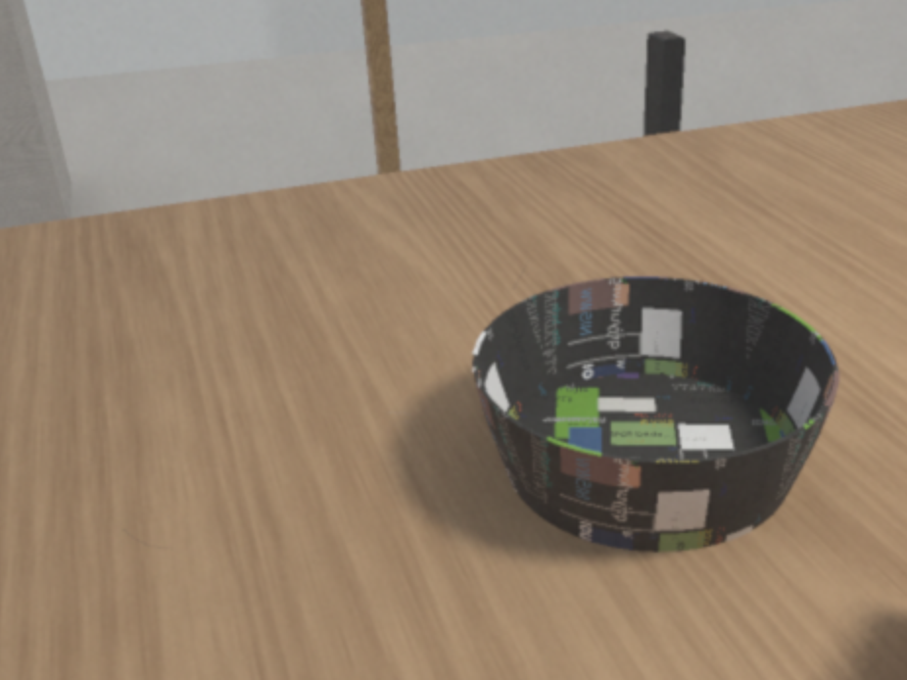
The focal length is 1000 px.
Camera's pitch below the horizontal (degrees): 29°
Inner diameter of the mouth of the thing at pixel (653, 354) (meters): 0.101m
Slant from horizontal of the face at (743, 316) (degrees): 79°
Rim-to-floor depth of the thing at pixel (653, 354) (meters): 0.032m
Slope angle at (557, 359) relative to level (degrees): 75°
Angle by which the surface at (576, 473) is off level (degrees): 79°
